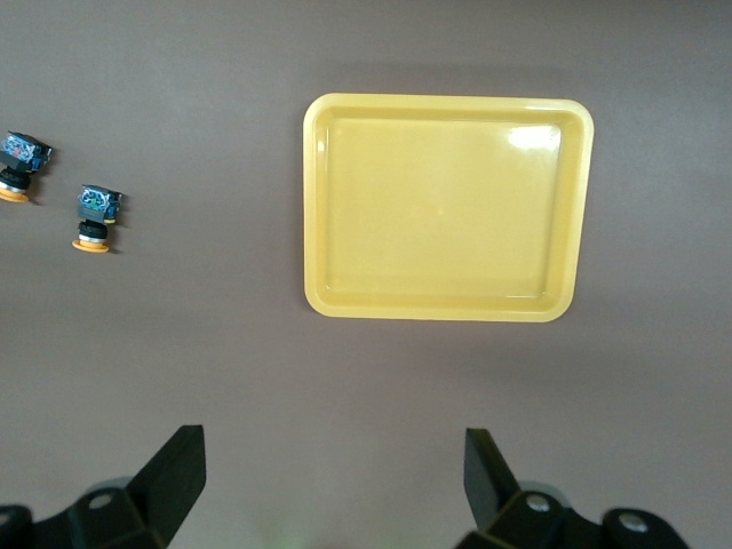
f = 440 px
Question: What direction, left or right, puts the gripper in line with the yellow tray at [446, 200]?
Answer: Right!

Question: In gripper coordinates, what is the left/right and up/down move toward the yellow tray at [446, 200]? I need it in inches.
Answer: Right 4.4 inches, then up 4.3 inches.

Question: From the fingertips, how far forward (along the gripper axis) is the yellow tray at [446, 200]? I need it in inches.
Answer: About 15.9 inches.

